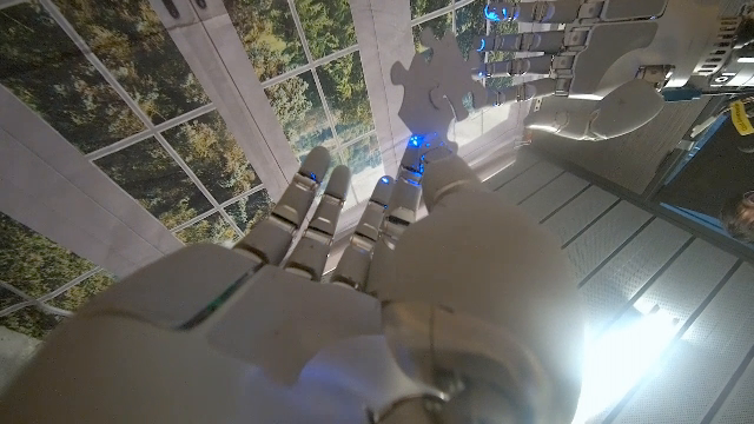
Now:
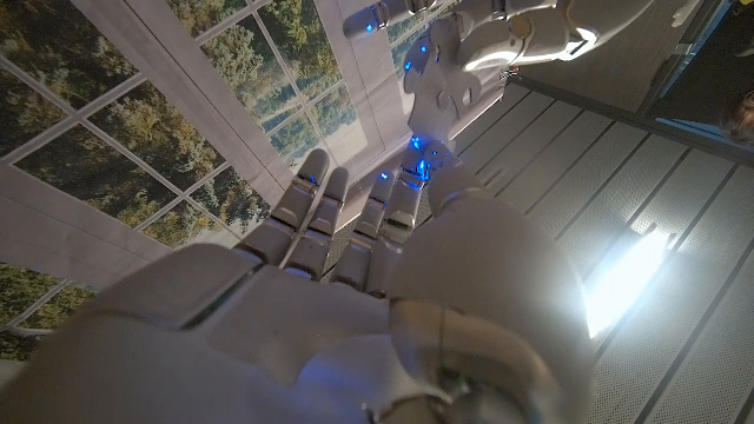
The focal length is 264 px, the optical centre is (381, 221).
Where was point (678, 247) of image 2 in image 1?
[681, 335]
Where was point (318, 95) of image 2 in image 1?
[352, 140]
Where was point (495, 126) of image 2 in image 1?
[505, 186]
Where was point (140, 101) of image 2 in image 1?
[205, 125]
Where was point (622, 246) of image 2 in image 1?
[625, 323]
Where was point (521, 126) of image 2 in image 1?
[530, 190]
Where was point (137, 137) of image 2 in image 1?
[194, 152]
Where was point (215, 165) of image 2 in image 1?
[251, 185]
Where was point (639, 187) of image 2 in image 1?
[643, 267]
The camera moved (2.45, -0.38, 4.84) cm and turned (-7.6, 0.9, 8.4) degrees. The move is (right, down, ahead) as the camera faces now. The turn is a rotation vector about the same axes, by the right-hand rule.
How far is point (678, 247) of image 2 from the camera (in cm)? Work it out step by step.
Match in image 1: (681, 335)
Lens distortion: small, but non-square pixels can throw off triangulation
Depth by eye: about 127.3 cm
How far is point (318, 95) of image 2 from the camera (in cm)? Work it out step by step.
Match in image 1: (352, 140)
Lens distortion: small, but non-square pixels can throw off triangulation
Depth by eye: about 63.4 cm
